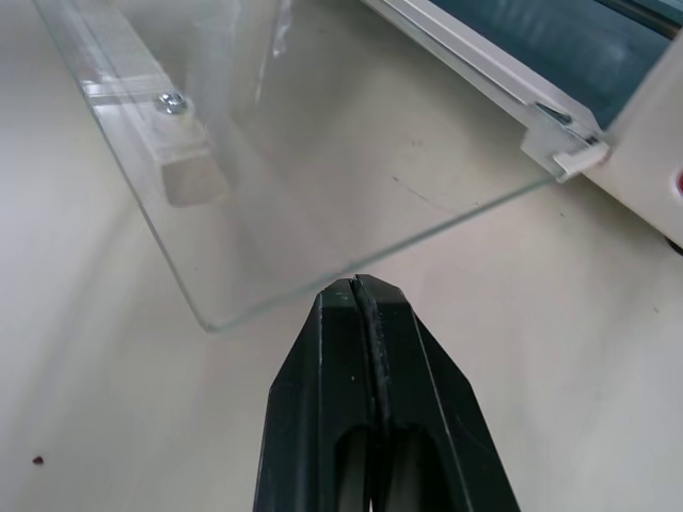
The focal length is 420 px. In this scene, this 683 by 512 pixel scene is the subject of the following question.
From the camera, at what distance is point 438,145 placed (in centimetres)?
19.8

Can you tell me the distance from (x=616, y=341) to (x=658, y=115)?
0.256 ft

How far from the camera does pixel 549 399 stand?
0.137 metres

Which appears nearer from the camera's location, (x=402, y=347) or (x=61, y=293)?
(x=402, y=347)

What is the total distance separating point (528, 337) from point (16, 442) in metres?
0.170

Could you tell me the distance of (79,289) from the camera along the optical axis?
5.86 inches

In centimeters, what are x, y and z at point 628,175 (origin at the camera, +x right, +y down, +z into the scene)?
(10.3, -2.9, 14.7)

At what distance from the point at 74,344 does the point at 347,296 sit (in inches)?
4.35

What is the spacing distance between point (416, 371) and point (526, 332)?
0.344 ft

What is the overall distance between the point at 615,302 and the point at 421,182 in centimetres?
9.0

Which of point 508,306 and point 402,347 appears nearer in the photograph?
point 402,347

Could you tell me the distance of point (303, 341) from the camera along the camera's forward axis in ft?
0.233

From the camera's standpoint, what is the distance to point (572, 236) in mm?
174

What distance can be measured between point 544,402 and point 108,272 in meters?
0.157

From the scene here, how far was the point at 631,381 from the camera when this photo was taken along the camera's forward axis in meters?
0.142

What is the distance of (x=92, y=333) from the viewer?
0.142 meters

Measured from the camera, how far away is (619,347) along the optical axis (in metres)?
0.150

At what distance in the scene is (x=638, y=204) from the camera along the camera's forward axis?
0.495 ft

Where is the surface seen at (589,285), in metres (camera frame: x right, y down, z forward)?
(0.100, 0.012, 0.164)

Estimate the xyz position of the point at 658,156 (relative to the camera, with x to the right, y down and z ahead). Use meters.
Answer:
(0.106, -0.033, 0.137)

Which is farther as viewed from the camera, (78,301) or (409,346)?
(78,301)
